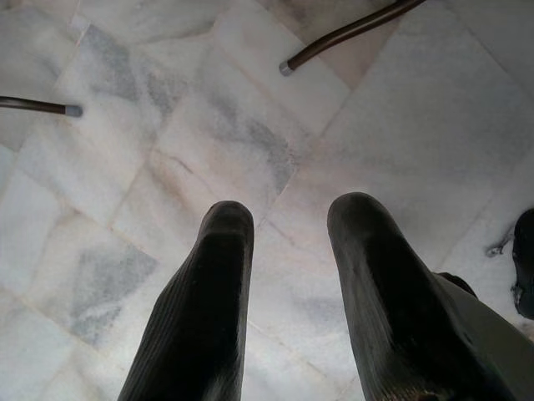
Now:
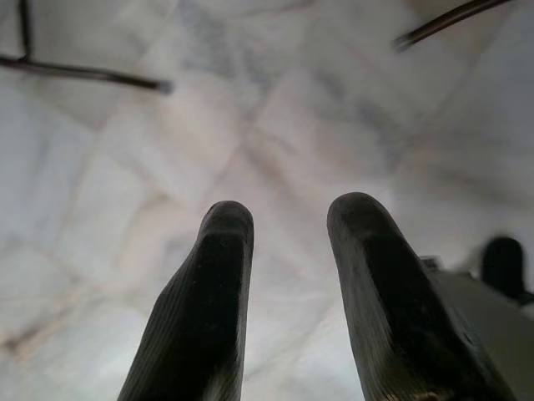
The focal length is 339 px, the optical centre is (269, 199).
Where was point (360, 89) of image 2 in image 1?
[251, 111]
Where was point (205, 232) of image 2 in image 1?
on the gripper
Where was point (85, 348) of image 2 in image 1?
[7, 357]
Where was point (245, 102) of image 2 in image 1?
[147, 124]
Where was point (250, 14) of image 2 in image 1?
[151, 40]
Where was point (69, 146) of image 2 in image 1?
out of view
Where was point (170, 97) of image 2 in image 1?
[81, 119]
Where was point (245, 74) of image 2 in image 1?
[147, 98]
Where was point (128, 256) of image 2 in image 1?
[46, 269]
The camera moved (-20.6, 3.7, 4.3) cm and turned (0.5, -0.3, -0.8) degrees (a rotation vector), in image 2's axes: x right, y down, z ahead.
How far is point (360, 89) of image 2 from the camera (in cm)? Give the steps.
Match in image 1: (251, 111)
Lens distortion: small
Corrected for the turn = (251, 111) rotated by (-0.5, 0.3, 0.8) degrees = (254, 114)
Parallax in x = 254 - 360 = -106 px
Pixels from centre = 254 - 269 = -15 px
Depth = (focal length × move right - pixels from centre × move ahead) / parallax = (339 × (-20.6) - (-15) × 4.3) / (-106) = (-6983.4 - (-64.5)) / (-106) = -6918.9 / (-106) = 65.3 cm
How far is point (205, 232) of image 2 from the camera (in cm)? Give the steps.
Match in image 1: it moves with the camera, so can't triangulate
Depth by eye ≈ 8.0 cm
